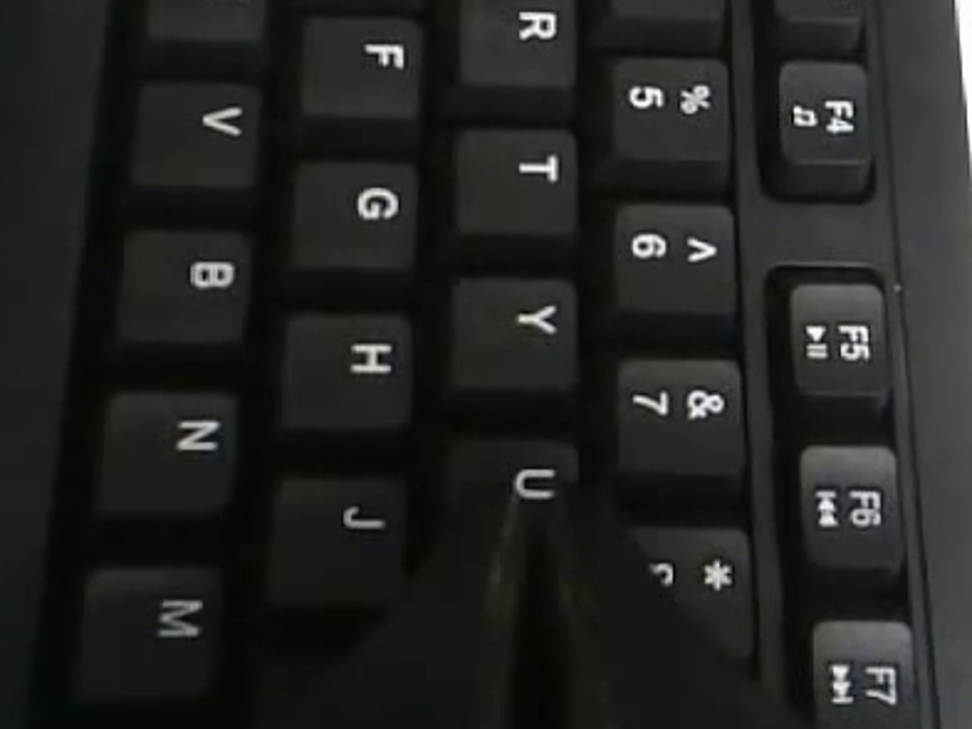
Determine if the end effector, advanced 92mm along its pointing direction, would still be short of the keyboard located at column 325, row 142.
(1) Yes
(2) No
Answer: (2) No
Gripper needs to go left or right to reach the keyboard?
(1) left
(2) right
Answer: (1) left
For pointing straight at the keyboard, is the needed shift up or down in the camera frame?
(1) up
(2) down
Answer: (1) up
